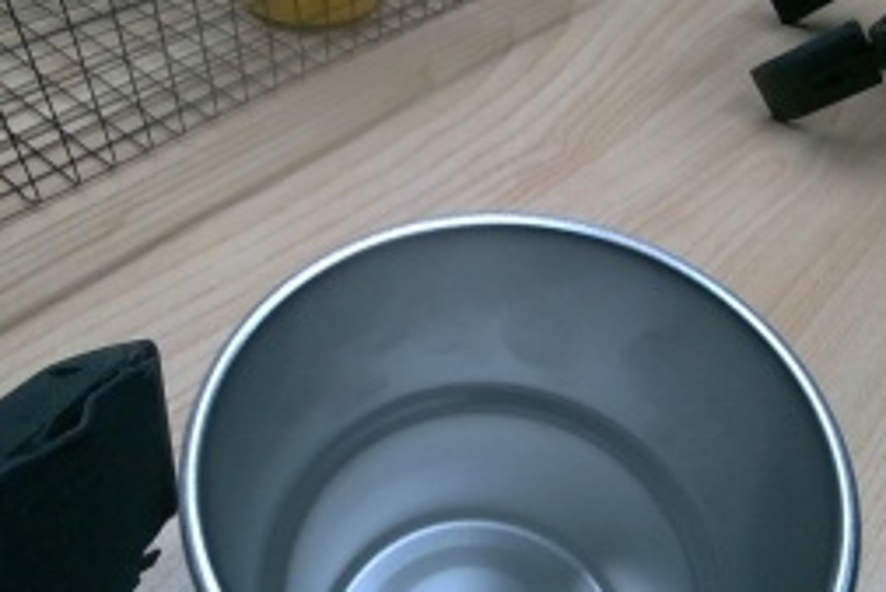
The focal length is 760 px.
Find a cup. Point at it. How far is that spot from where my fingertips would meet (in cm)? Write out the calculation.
Where the fingertips would meet: pixel (530, 373), depth ~ 11.4 cm
Cup: pixel (513, 478), depth ~ 15.9 cm
Forward = object depth - fingertip depth = 15.9 - 11.4 = 4.5 cm
Right of the fingertips ~ 0.0 cm
Down from the fingertips ~ 2.5 cm
Straight-line distance = sqrt(forward**2 + right**2 + down**2) = sqrt(4.5**2 + 0.0**2 + 2.5**2) = 5.1 cm
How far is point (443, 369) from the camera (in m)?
0.137
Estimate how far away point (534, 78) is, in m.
0.302
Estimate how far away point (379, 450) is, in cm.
14.2
